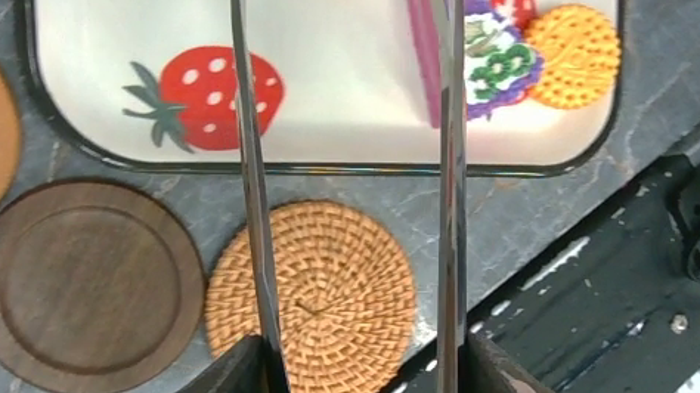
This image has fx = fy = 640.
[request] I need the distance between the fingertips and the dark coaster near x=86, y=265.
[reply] 6.2 inches
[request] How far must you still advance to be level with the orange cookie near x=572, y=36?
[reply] 7.6 inches
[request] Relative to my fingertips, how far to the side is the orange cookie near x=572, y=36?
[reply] right: 3.8 inches
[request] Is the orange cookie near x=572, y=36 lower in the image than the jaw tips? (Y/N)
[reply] N
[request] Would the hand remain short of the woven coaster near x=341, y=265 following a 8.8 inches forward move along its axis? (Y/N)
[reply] N
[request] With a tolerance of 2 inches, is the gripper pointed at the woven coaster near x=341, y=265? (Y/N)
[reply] N
